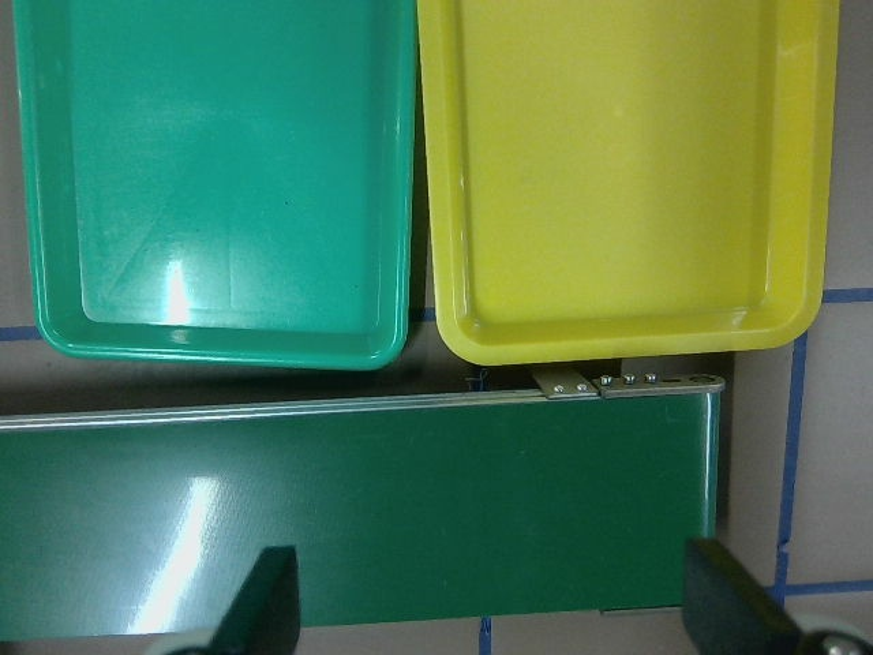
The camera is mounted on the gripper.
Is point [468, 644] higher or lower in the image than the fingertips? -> lower
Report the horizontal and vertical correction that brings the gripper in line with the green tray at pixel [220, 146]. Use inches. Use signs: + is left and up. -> [6.4, 5.9]
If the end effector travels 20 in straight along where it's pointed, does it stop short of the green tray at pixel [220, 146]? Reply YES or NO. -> NO
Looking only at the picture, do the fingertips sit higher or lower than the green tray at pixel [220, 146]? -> lower
